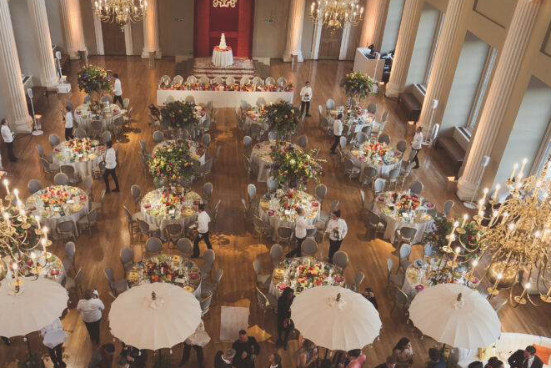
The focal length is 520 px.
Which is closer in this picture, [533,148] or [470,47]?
[533,148]

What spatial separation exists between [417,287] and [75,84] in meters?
15.4

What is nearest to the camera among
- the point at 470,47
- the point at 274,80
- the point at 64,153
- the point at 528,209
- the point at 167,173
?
the point at 528,209

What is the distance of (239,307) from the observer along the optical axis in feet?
30.8

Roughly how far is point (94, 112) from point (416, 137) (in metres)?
9.31

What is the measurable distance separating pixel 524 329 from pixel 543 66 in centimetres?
557

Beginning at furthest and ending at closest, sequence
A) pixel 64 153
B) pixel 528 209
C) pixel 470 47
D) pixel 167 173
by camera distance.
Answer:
pixel 470 47, pixel 64 153, pixel 167 173, pixel 528 209

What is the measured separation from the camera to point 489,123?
43.9 ft

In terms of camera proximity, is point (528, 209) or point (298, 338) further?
point (298, 338)

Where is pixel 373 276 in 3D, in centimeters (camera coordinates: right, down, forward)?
(205, 196, 1101)

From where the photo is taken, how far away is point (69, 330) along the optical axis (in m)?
8.92

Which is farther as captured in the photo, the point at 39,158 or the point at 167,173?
the point at 39,158

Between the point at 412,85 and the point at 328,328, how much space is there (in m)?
14.8

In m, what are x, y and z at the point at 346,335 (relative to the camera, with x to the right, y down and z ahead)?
(0.96, 2.07, 7.04)

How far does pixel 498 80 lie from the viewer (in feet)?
42.7

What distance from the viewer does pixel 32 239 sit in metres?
10.1

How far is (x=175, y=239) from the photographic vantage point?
1130cm

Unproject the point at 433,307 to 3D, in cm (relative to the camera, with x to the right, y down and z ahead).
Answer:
(225, 178, 756)

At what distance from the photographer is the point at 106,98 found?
16.0m

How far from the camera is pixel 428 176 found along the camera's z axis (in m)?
15.2

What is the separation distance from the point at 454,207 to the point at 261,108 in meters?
6.35

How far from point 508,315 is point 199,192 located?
7542 millimetres

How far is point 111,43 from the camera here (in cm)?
2253
